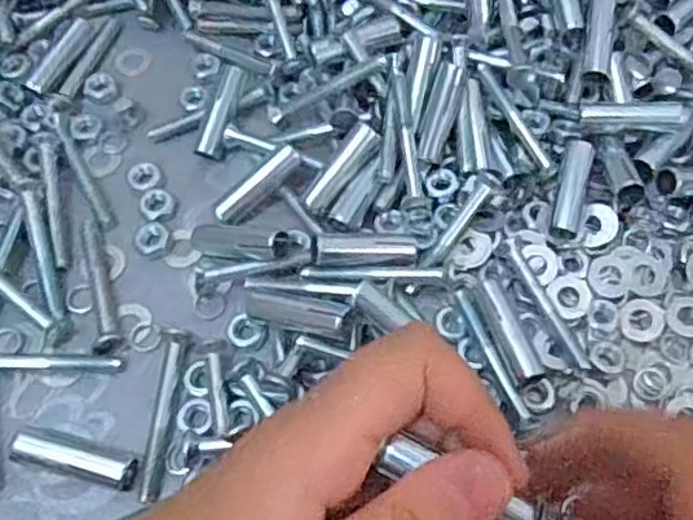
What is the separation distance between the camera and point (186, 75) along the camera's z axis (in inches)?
12.81

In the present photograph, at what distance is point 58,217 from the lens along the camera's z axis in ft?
0.95

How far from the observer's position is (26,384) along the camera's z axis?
26.6 cm

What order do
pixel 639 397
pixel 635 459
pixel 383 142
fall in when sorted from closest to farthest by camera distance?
pixel 635 459 → pixel 639 397 → pixel 383 142

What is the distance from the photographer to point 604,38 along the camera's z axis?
280 mm

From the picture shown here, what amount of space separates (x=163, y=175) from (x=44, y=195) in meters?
0.04

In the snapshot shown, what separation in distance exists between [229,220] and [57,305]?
6.8 centimetres

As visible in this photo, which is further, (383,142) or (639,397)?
(383,142)

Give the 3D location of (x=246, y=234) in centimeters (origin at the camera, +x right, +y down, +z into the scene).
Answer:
(-3.9, -1.0, 29.4)

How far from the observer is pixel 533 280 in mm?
264

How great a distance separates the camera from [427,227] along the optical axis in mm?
283

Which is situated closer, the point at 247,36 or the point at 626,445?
the point at 626,445

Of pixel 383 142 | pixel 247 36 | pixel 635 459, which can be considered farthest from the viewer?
pixel 247 36

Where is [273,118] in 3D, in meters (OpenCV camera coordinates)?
(-0.030, -0.060, 0.308)

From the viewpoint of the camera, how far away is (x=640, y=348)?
259 mm

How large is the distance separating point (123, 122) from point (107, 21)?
60 mm

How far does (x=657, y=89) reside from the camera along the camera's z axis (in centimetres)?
28.7

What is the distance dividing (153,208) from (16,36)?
11.3 centimetres

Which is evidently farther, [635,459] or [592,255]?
[592,255]

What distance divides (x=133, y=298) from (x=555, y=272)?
0.517 ft

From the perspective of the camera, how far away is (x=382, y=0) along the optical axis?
305mm

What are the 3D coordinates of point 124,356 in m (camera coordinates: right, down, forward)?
(-0.078, 0.034, 0.269)

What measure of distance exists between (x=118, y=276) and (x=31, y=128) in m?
0.08
